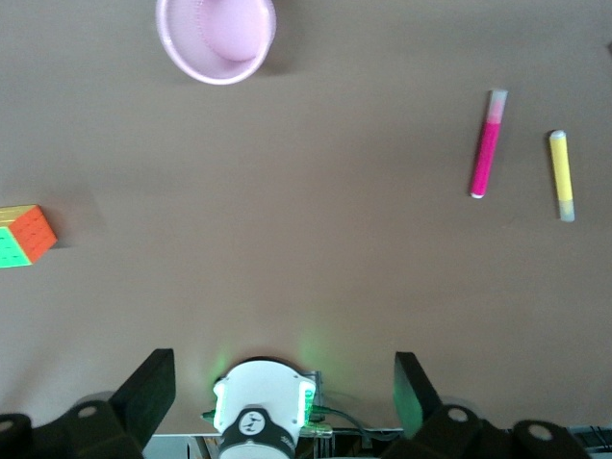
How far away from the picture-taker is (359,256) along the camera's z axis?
53.5 centimetres

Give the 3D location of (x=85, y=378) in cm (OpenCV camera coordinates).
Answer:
(-41.6, 28.1, 69.6)

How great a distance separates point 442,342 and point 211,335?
38.9 cm

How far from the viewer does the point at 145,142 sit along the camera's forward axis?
452 mm

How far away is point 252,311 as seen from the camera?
1.951 feet

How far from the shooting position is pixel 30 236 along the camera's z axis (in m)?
0.48

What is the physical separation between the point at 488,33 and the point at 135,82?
38.3 centimetres

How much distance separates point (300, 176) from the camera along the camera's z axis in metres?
0.47

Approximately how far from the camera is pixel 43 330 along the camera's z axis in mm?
627

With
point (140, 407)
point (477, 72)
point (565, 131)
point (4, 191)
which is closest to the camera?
point (140, 407)

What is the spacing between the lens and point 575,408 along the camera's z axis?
0.71 meters

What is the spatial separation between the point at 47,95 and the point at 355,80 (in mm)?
350

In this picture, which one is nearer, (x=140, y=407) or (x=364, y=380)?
(x=140, y=407)

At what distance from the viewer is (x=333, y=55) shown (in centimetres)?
39.8

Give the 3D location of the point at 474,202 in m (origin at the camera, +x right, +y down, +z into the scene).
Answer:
(0.222, -0.035, 0.487)

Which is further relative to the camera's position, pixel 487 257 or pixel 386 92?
pixel 487 257

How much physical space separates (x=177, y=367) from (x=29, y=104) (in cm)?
47.0

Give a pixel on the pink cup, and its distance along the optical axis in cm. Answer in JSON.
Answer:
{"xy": [216, 37], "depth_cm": 38.4}
